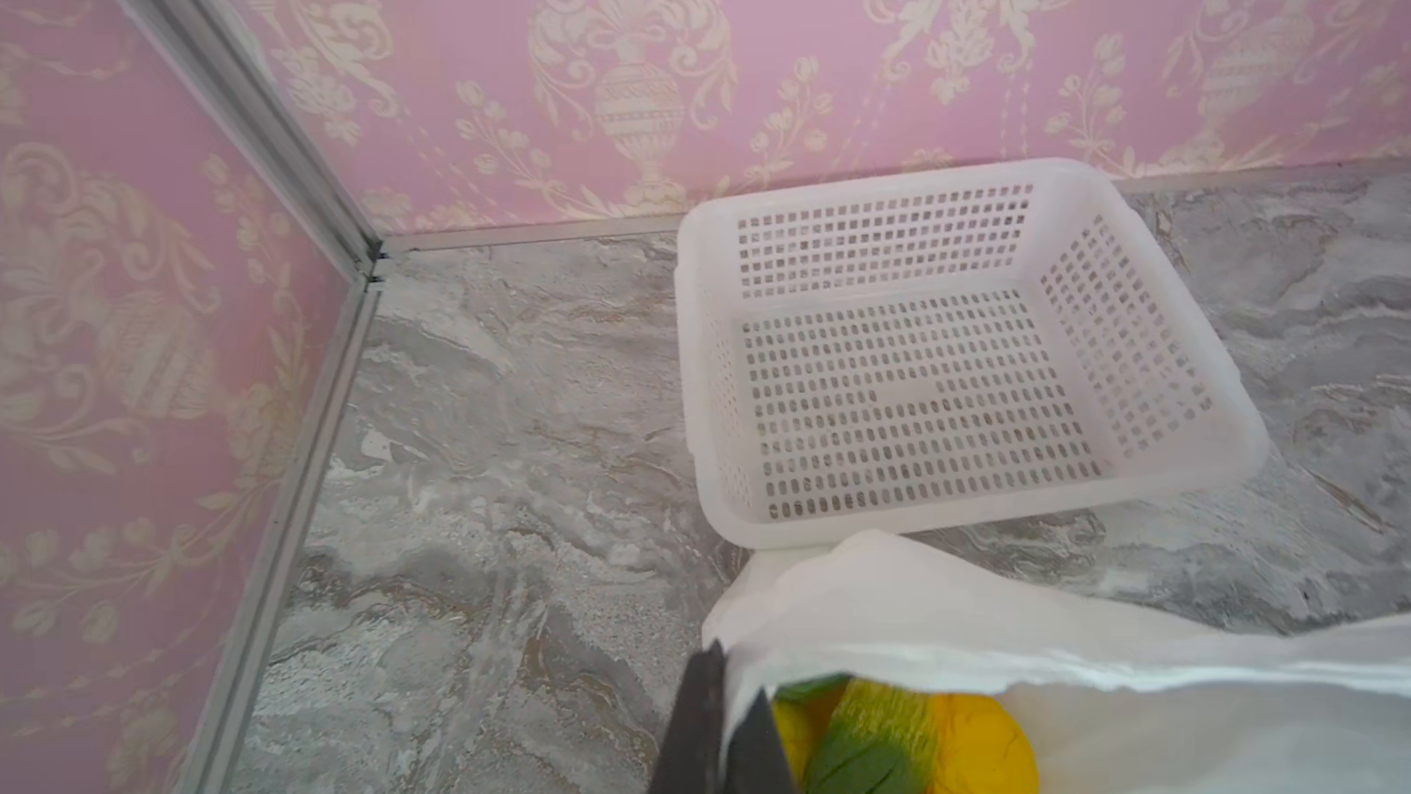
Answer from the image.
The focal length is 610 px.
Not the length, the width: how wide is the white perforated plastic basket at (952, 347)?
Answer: My estimate is 35.5cm.
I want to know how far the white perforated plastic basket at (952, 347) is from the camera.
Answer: Depth: 53.4cm.
